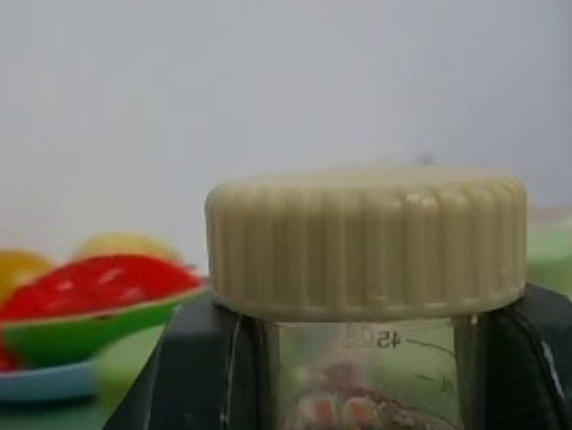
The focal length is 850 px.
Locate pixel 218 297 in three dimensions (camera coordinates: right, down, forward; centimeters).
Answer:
(-0.7, 0.8, 8.4)

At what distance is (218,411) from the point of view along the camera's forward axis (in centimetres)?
6.9

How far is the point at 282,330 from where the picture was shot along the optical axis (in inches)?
3.09

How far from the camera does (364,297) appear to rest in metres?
0.07

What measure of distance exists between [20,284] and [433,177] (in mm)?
525

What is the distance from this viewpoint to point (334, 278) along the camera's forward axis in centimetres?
7.4

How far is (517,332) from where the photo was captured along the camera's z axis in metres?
0.08

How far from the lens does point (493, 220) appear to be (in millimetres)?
78

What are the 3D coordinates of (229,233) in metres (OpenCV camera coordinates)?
(-0.005, 0.002, 0.080)

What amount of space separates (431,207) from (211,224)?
2.2 cm

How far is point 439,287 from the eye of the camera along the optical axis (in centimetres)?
7.5

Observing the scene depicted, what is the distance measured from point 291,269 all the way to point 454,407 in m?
0.02

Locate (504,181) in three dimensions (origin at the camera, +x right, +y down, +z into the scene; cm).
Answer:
(2.1, -0.3, 8.1)

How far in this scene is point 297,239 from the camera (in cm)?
7.5

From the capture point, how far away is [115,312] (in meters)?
0.50
